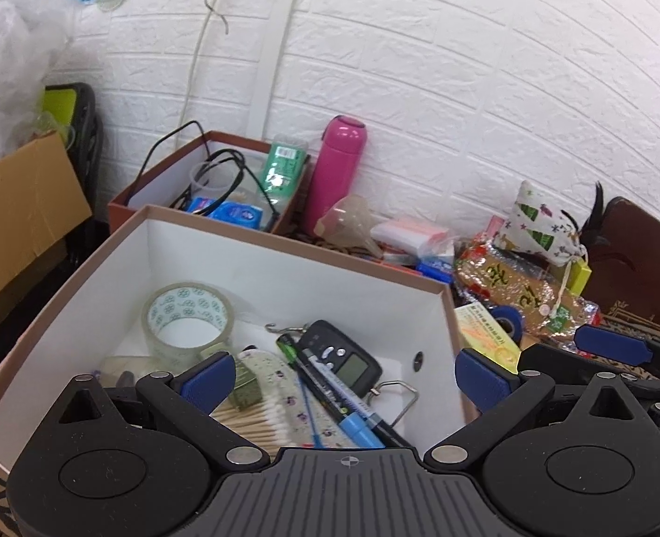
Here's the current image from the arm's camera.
Input: distance camera the spot at [396, 329]
Report lengths in mm.
Output: 348 mm
Input: distance camera the spot at [275, 8]
Report lengths in mm.
Output: 425 mm
Input: distance camera the spot at [273, 328]
Report lengths in mm.
Output: 366 mm
Input: distance camera the spot at [309, 73]
Report lengths in mm.
Output: 486 mm
Input: distance camera the spot at [266, 484]
Report lengths in mm.
Output: 52 mm
Input: distance camera the spot at [434, 217]
Report lengths in mm.
Output: 587 mm
Input: Between the spot at [434, 217] and the spot at [309, 73], how far is it in mm?
Output: 321 mm
